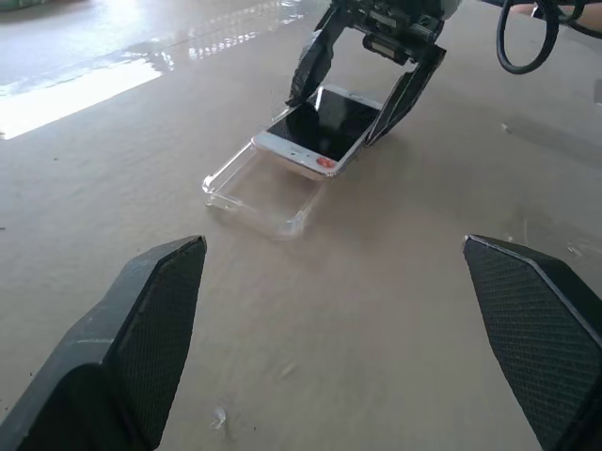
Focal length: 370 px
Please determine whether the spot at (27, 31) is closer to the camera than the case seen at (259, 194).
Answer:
no
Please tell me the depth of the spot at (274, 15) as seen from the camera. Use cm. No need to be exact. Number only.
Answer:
40
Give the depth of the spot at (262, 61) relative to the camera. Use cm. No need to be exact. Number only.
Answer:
33
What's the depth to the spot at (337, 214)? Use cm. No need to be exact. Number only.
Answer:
21
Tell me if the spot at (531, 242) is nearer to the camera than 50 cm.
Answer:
yes
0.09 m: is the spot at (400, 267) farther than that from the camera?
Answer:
yes
